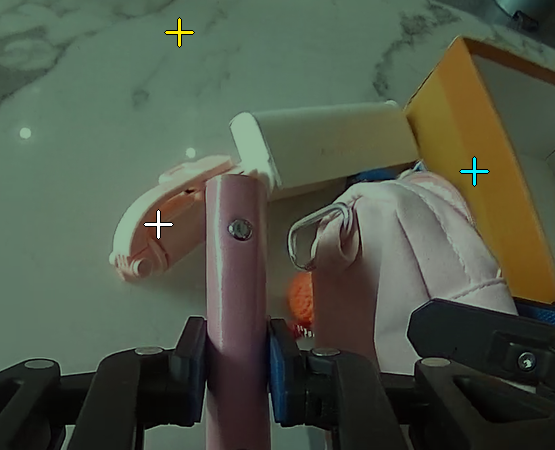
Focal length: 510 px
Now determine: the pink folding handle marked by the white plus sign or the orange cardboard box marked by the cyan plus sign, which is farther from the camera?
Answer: the orange cardboard box
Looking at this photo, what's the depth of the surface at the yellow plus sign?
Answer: 42.6 centimetres
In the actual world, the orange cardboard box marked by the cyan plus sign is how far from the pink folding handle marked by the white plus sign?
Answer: 21.5 centimetres
